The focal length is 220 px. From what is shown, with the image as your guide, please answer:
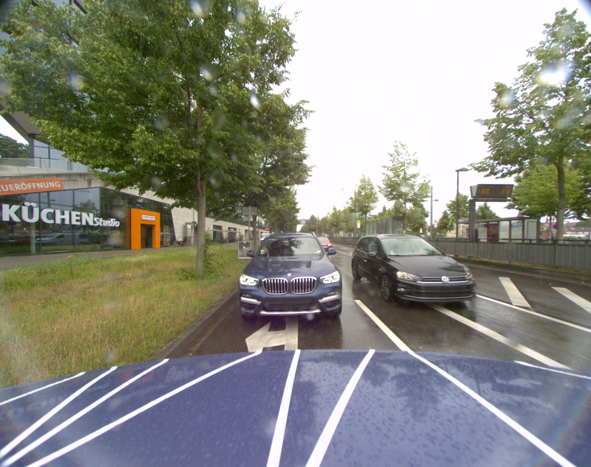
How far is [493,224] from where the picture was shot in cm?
2239

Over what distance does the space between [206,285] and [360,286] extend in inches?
187

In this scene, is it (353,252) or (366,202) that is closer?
(353,252)

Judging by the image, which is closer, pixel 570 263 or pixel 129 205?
pixel 570 263

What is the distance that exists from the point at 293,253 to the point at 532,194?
75.5 ft

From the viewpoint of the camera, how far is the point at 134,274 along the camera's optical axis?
312 inches

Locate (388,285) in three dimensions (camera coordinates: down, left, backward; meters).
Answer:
(1.24, -2.20, -5.12)

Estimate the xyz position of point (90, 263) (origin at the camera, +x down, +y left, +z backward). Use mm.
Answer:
(1422, 9525, -10310)

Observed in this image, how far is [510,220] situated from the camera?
63.9 feet

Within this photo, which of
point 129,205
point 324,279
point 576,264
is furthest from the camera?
point 129,205

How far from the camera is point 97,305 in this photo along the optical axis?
447 centimetres

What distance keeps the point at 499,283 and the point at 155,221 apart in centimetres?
2849

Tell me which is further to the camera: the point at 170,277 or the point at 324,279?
the point at 170,277

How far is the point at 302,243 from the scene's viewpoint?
536 centimetres

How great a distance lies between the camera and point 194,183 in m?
6.55

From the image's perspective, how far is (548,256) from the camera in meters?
6.95

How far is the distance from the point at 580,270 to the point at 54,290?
46.9 ft

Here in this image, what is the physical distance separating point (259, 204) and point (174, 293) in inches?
459

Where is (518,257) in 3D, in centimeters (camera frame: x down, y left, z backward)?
(90, -818, -792)

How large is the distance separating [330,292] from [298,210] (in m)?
33.2

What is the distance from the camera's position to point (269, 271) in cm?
403

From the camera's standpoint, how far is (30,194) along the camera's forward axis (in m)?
13.8

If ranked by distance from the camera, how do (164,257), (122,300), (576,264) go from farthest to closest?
(164,257)
(576,264)
(122,300)
